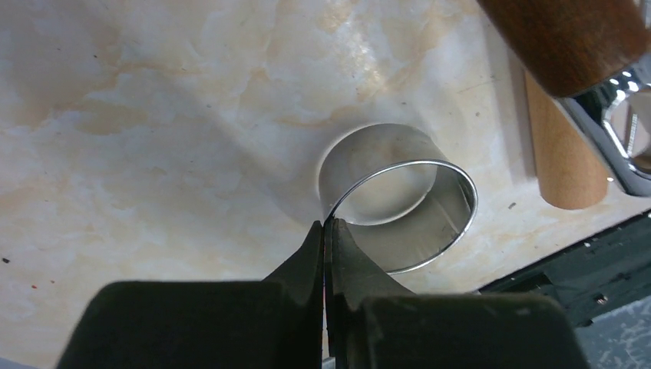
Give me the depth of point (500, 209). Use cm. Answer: 20.5 cm.
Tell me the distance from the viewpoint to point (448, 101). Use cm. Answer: 15.5 cm.
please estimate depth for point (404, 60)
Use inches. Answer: 5.5 in.
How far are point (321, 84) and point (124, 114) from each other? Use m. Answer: 0.084 m.
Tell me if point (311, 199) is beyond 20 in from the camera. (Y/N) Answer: N.
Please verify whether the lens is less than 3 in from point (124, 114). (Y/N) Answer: N.
